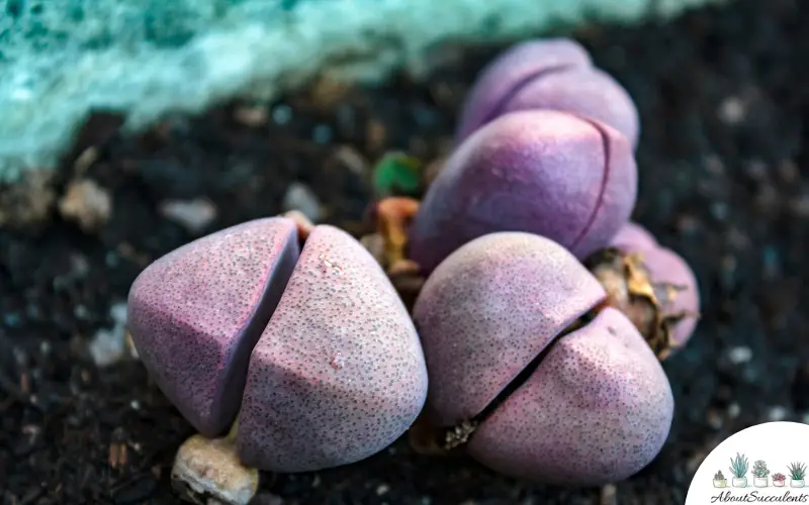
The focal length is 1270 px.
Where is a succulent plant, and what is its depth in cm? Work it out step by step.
Location: (280, 344)
Edge pixels: (139, 278), (420, 407)
Span in pixels = √((420 - 139)² + (407 - 278)²) = 309 px
Physical span ≈ 4.7 cm
Depth = focal length · physical span / span in pixels = 1270 · 4.7 / 309 = 19.3 cm
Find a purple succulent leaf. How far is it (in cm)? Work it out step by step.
Location: (332, 365)
Edge pixels: (301, 470), (364, 249)
Span in pixels = √((364 - 301)² + (470 - 249)²) = 230 px
Physical span ≈ 3.5 cm
Depth = focal length · physical span / span in pixels = 1270 · 3.5 / 230 = 19.3 cm
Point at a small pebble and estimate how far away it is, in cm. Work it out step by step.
Location: (110, 338)
Edge pixels: (100, 366), (123, 303)
Span in pixels = √((123 - 100)² + (366 - 303)²) = 67 px
Physical span ≈ 1.2 cm
Depth = focal length · physical span / span in pixels = 1270 · 1.2 / 67 = 22.7 cm
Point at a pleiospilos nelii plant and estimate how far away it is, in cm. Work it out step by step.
Location: (539, 364)
Edge pixels: (440, 265), (640, 467)
Span in pixels = √((640 - 440)² + (467 - 265)²) = 284 px
Physical span ≈ 4.5 cm
Depth = focal length · physical span / span in pixels = 1270 · 4.5 / 284 = 20.1 cm
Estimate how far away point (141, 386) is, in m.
0.225
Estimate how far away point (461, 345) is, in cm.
20.4
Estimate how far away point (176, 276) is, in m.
0.198
